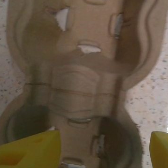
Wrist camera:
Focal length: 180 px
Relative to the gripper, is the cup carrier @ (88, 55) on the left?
Yes

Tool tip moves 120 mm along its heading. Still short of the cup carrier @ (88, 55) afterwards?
No

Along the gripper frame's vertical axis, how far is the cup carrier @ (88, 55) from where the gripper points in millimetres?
Up: 18 mm

